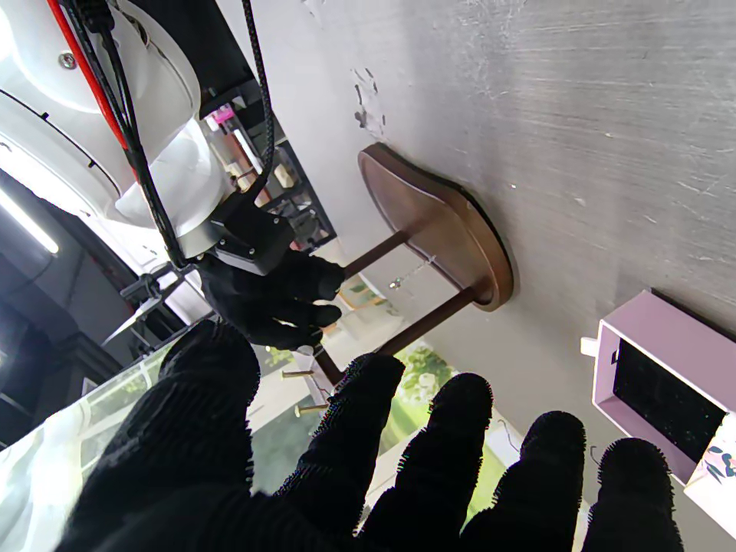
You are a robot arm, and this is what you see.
> Please determine how far apart the surface at (377, 165) and the surface at (560, 59) are. Roughly is fine. Write numbers in words.
twenty-five centimetres
> Report the depth difference of the surface at (377, 165) with respect to the surface at (550, 53). Roughly is fine. Write numbers in words.
twenty-three centimetres
> what is distance between the surface at (178, 261) and the surface at (710, 71)
Roughly is fine. Write numbers in words.
twenty-nine centimetres
